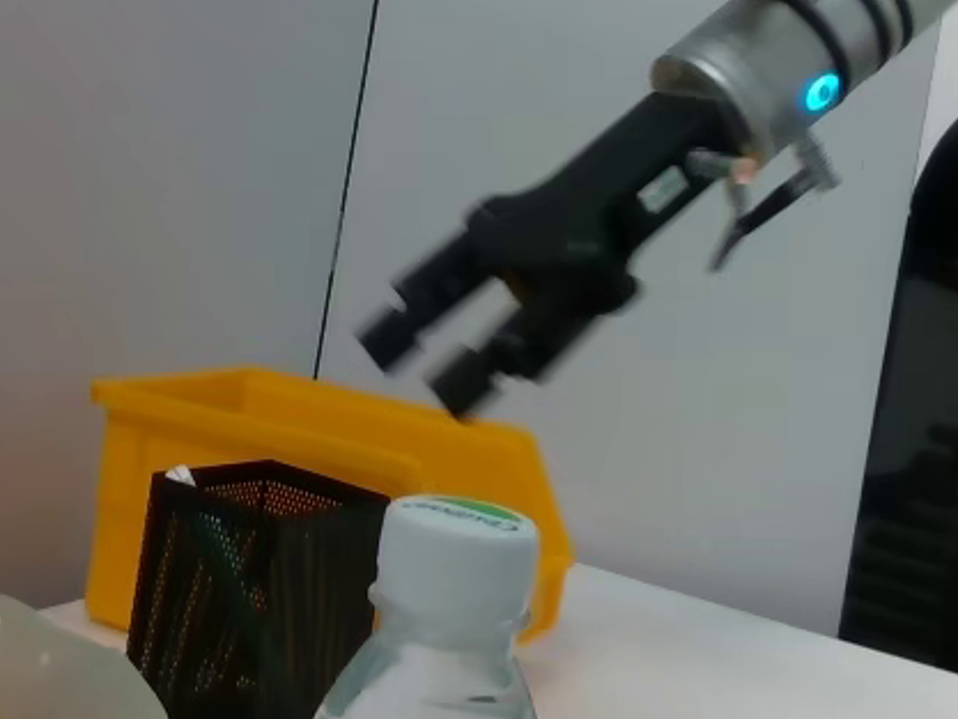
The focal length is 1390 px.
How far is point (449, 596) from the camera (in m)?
0.269
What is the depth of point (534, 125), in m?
0.983
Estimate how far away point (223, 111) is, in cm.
87.2
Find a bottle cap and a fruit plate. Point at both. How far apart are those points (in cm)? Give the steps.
Bottle cap: at (456, 559), depth ≈ 26.9 cm
Fruit plate: at (67, 708), depth ≈ 49.4 cm
Offset across the image ≈ 17.4 cm
Depth offset = 49.4 - 26.9 = 22.5 cm
Straight-line distance = √(offset across the image² + depth offset²) = √(17.4² + 22.5²) = 28.4 cm
